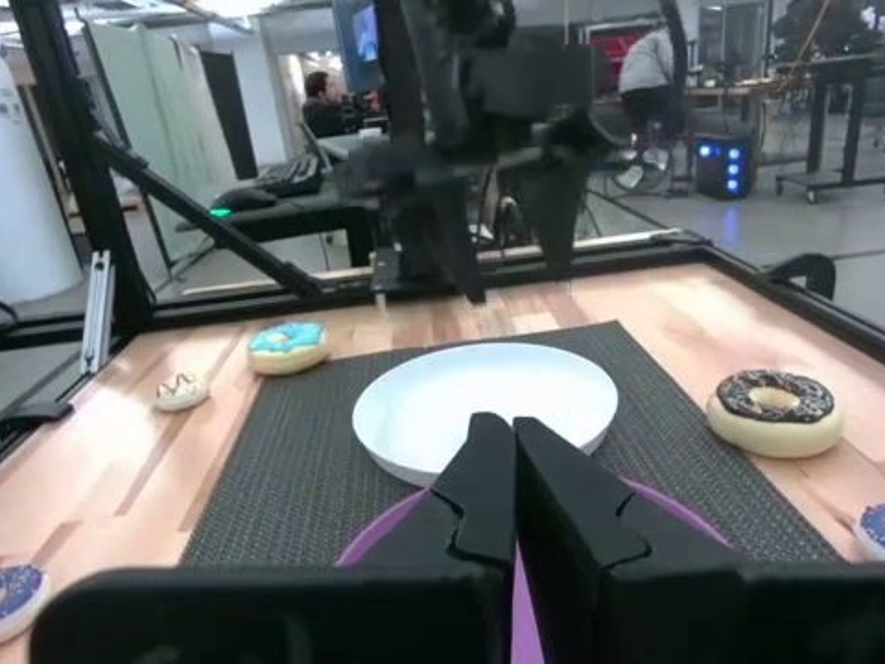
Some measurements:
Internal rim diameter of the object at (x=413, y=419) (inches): 7.2in
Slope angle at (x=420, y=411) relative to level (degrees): 2 deg
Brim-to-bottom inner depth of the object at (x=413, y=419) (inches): 0.7in
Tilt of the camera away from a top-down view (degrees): 67 deg
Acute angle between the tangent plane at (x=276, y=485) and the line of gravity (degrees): 88 deg
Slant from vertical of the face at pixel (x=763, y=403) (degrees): 87 deg
